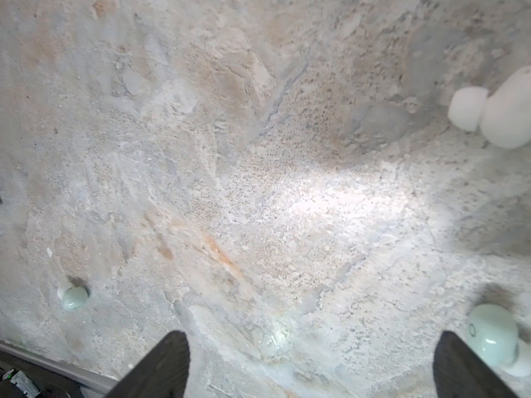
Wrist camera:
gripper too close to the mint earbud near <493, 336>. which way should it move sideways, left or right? Left
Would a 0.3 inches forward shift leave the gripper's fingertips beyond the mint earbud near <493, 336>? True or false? False
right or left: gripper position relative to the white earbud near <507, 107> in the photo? Left
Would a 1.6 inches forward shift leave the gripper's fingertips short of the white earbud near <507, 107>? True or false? False
